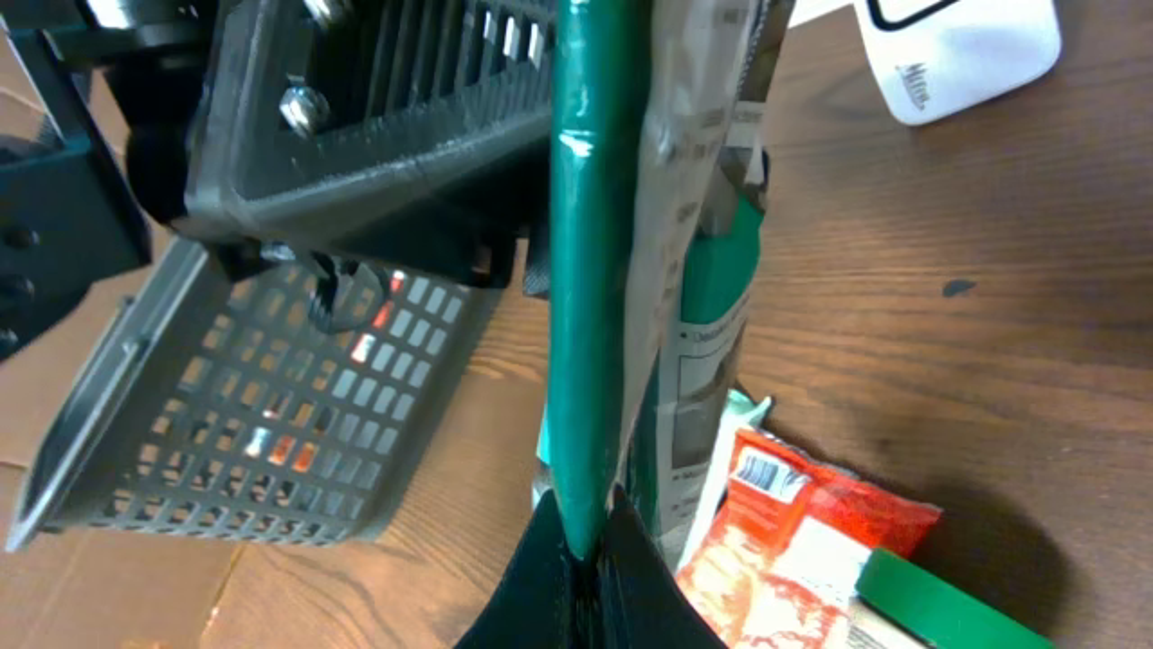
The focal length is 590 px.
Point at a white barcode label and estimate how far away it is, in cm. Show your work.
Position in the image: (766, 475)
Edge pixels: (739, 460), (799, 490)
Span in pixels = √((799 − 739)² + (490 − 460)²) = 67 px
True span ≈ 3.7 cm
Distance = focal length × true span / span in pixels = 590 × 3.7 / 67 = 32.6 cm
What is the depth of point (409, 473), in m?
0.608
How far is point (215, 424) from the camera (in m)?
0.459
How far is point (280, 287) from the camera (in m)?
0.473
